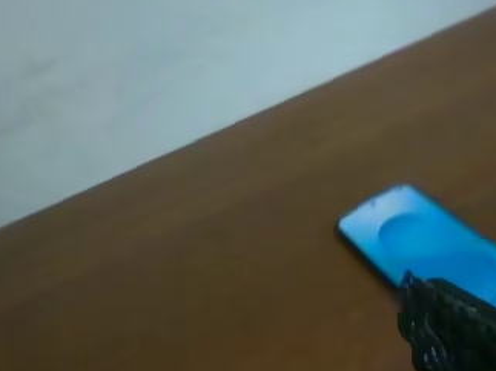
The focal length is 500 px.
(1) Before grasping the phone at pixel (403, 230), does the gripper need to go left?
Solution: no
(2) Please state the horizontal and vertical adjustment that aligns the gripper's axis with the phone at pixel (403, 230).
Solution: right by 17.2 cm and down by 17.8 cm
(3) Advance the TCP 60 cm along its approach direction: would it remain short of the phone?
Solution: no
